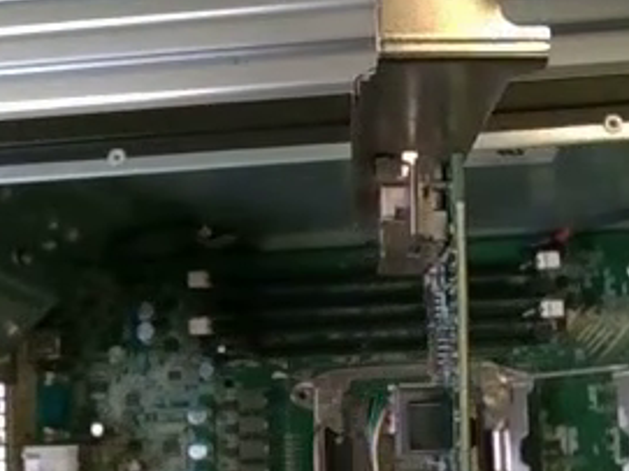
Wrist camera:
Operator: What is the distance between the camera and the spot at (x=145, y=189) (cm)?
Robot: 28.6
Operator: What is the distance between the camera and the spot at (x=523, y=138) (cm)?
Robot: 25.3
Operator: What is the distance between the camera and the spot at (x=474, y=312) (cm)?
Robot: 38.8
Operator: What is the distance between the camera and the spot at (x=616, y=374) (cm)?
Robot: 33.2
